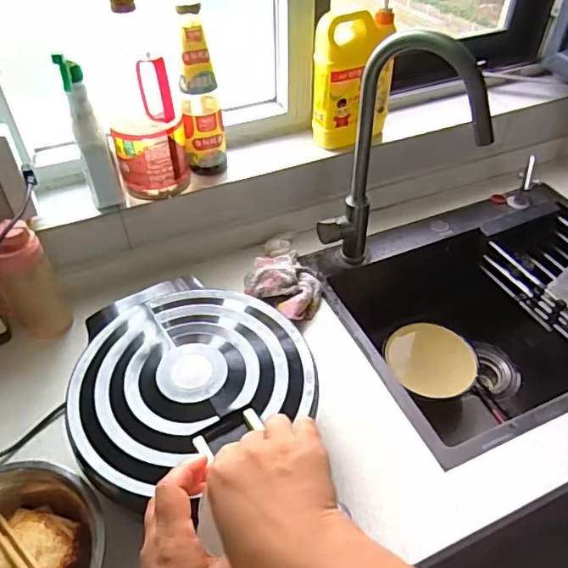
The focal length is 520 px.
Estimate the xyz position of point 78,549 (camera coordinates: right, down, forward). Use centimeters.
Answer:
(-23.5, 30.3, 59.3)

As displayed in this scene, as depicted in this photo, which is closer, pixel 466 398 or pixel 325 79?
pixel 325 79

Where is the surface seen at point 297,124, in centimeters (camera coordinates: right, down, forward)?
(2.8, -31.5, 102.5)

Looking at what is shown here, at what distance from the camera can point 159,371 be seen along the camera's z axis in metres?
0.63

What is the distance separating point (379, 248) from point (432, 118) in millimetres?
358

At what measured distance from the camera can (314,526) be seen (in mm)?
296

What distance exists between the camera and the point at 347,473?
671 millimetres

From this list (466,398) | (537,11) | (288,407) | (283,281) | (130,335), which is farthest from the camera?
(537,11)

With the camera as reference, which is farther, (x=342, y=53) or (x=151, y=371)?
(x=342, y=53)

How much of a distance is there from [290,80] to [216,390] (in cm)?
63.0

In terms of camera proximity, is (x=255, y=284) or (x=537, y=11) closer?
(x=255, y=284)

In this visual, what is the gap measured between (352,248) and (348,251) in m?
0.01

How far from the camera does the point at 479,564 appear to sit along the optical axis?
60.10 inches

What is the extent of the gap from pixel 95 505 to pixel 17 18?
28.70 inches

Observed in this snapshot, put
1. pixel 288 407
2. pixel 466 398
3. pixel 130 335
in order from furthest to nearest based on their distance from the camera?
1. pixel 466 398
2. pixel 130 335
3. pixel 288 407

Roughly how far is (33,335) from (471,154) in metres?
0.95

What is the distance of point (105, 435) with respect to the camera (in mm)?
580

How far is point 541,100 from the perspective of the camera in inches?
46.14

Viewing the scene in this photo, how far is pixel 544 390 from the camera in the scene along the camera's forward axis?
45.94 inches

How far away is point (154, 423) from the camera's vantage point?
0.59 metres

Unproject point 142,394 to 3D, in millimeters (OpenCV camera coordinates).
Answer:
(-168, 131, 616)

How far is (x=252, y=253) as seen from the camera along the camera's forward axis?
100.4cm

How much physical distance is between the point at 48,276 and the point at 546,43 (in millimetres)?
1118
